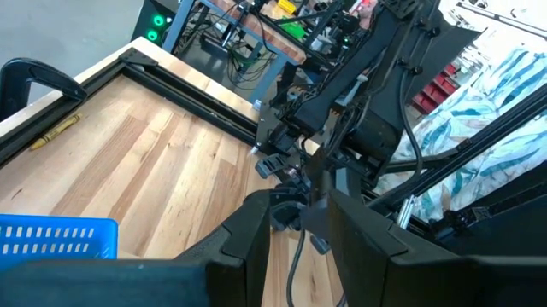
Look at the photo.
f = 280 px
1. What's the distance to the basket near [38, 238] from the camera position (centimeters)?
26.7 centimeters
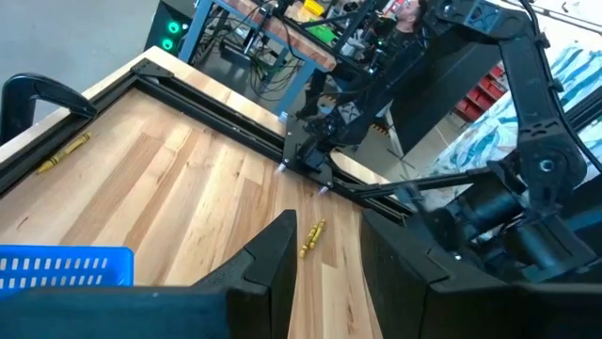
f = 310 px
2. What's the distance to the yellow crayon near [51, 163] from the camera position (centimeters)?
36.2 centimeters
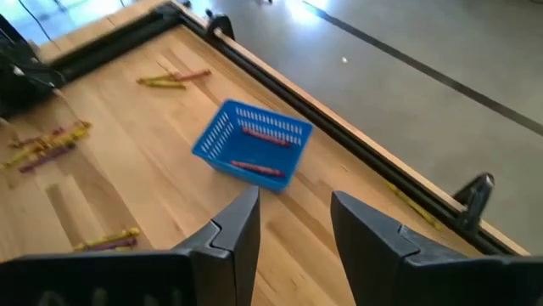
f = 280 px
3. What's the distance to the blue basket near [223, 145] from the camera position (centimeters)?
46.4 centimeters
